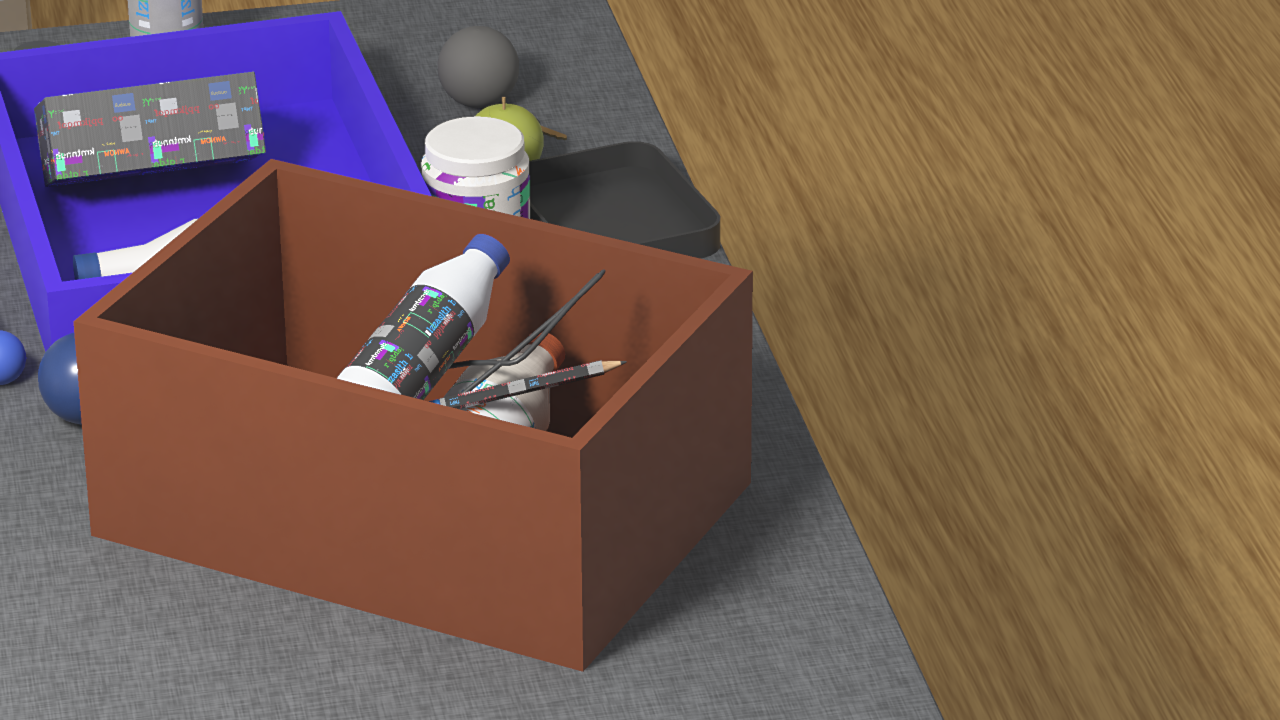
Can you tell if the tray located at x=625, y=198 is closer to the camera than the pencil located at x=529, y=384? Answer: No
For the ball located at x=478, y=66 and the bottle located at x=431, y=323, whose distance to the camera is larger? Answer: The ball
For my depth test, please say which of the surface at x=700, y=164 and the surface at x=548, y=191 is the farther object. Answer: The surface at x=700, y=164
